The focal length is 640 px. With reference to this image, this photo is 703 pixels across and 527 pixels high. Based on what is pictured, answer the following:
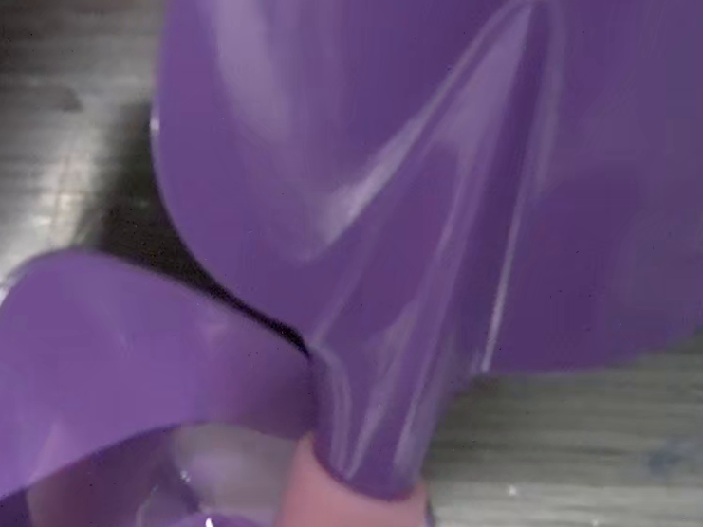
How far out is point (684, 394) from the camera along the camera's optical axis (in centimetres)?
9.4

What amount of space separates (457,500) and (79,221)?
72mm

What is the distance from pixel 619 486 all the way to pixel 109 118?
3.57 inches

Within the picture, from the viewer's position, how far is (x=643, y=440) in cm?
9.9

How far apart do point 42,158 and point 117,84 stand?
1.4cm

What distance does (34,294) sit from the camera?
0.081 m

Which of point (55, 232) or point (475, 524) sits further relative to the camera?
point (475, 524)

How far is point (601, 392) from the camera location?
94mm

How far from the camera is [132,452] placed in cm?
9.3

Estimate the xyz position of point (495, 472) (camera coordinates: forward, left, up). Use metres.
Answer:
(0.103, -0.022, -0.030)

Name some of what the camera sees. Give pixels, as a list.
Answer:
- purple-bladed toy shovel [553,9]

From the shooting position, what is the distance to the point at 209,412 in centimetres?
8.9

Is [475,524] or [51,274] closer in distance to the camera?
[51,274]

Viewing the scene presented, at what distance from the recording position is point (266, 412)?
0.088 m

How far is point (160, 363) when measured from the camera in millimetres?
85

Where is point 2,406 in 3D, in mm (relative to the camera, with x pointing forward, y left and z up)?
(88, 50, -19)
